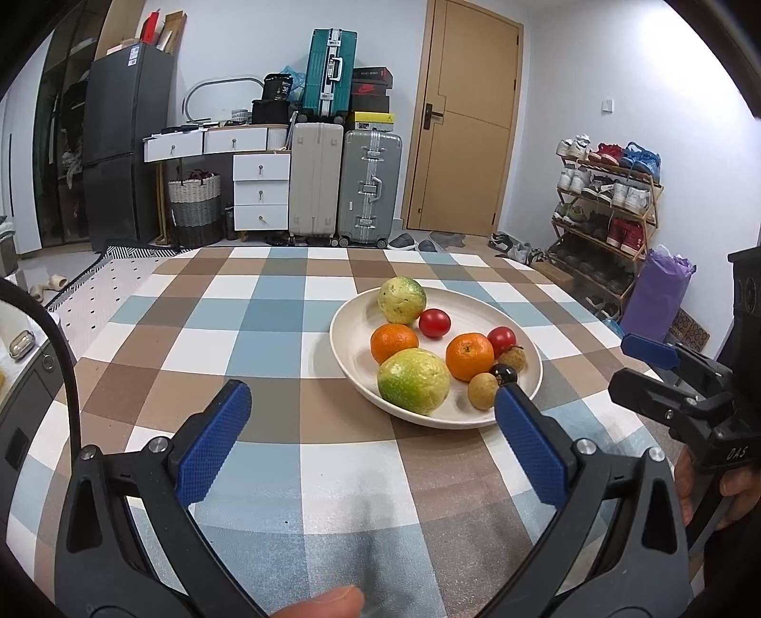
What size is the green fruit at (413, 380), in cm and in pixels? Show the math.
True span ≈ 4.1 cm
Opposite edges: (401, 407), (427, 351)
Span in pixels = √((427 - 401)² + (407 - 351)²) = 62 px
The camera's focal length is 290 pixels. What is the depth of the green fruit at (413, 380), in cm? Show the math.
Distance = focal length · true span / span in pixels = 290 · 4.1 / 62 = 19.2 cm
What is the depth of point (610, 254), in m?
1.28
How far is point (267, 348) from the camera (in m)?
0.26
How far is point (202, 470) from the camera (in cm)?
6.3
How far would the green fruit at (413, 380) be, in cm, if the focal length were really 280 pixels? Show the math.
Distance = focal length · true span / span in pixels = 280 · 4.1 / 62 = 18.5 cm
